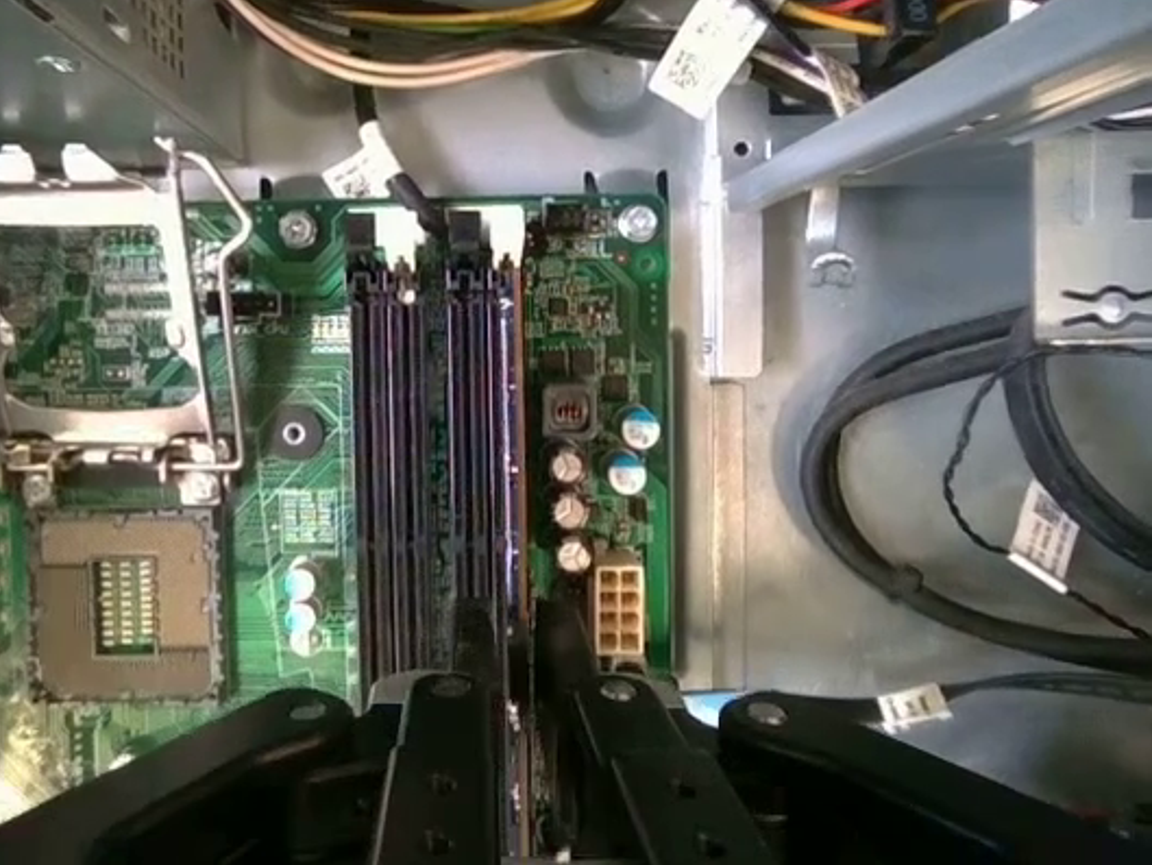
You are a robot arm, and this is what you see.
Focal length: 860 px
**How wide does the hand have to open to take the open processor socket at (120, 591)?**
4.0 centimetres

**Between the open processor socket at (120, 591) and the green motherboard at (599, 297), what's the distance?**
12.1 centimetres

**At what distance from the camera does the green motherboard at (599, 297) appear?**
18.3 centimetres

